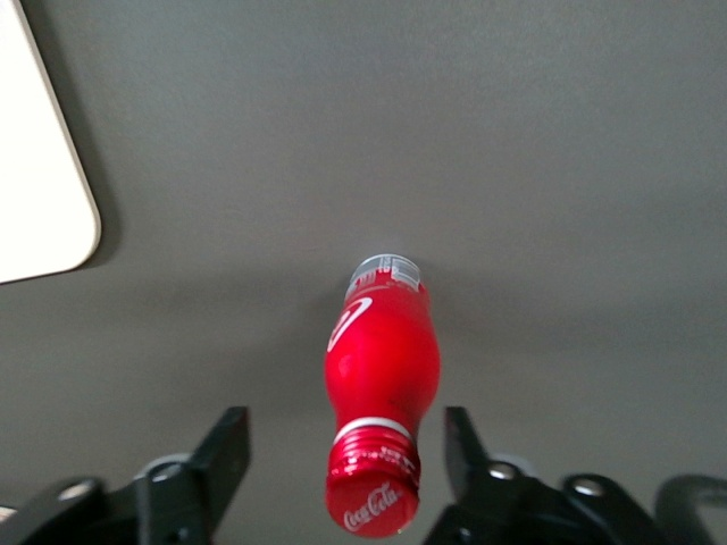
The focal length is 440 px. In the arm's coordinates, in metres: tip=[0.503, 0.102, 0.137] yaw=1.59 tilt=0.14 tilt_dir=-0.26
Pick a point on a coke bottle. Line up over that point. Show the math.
Coke bottle: at (382, 369)
Where the gripper would land: (341, 423)
Offset right in the image ≈ 0.015 m
Offset up in the image ≈ 0.017 m
Image right, in the arm's axes = (cos(yaw), sin(yaw)) = (cos(1.59), sin(1.59)) = (-0.019, 1.000)
Image up, in the arm's axes = (-sin(yaw), cos(yaw)) = (-1.000, -0.019)
Move = offset right × image right + offset up × image up = 0.015 × (-0.019, 1.000) + 0.017 × (-1.000, -0.019) = (-0.017, 0.015) m
Goal = tip + move = (0.503, 0.102) + (-0.017, 0.015) = (0.486, 0.117) m
Length of the move = √((-0.017)² + 0.015²) = 0.023 m
Lined up to begin with (within 0.02 m)? 0.023 ≥ 0.02, so no
